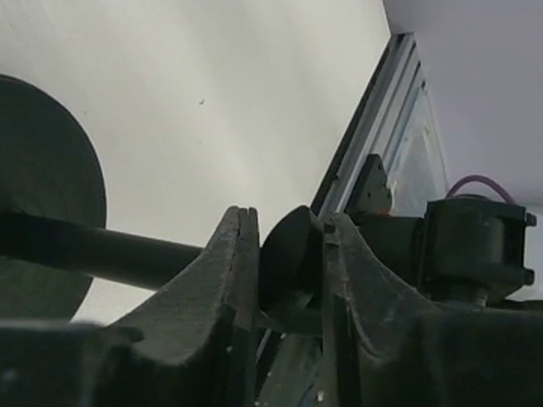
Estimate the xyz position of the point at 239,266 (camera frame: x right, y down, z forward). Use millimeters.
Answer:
(-5, 11, 104)

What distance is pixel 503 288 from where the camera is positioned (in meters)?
0.445

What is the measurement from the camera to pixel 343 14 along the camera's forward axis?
20.79 inches

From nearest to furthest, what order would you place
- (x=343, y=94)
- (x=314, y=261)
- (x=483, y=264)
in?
(x=314, y=261) < (x=483, y=264) < (x=343, y=94)

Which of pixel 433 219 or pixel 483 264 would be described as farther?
pixel 433 219

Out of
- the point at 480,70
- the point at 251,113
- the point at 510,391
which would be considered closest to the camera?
the point at 510,391

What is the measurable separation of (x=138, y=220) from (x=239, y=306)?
0.753ft

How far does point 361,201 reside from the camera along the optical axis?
554 mm

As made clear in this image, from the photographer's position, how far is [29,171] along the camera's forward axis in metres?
0.235

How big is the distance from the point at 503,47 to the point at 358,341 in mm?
703

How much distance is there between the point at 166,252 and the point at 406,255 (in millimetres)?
339

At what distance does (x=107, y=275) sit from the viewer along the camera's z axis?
0.648 ft

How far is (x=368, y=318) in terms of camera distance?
3.16 inches

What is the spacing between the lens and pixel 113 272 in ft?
0.641

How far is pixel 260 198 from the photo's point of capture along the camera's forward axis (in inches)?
16.32

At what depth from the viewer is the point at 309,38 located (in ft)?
1.546

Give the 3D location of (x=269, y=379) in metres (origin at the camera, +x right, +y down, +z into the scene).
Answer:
(-0.001, 0.123, 0.431)

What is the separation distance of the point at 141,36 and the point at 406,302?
0.836ft

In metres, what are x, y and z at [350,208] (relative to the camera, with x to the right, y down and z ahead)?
(0.072, 0.004, 0.540)

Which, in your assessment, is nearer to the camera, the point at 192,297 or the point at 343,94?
the point at 192,297

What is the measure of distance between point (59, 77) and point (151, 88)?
0.060 m

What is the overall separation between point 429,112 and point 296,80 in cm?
37.3

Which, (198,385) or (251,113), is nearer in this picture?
(198,385)
